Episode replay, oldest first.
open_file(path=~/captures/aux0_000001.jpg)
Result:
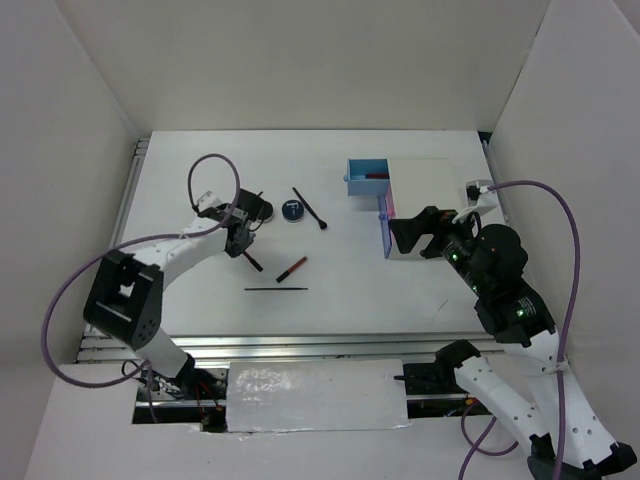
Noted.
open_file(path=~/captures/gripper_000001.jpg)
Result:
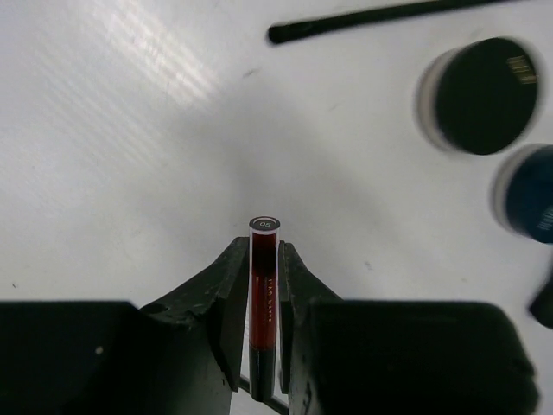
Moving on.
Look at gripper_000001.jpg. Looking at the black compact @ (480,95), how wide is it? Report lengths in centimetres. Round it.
about 6 centimetres
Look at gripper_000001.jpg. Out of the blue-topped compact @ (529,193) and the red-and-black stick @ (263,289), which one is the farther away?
the blue-topped compact
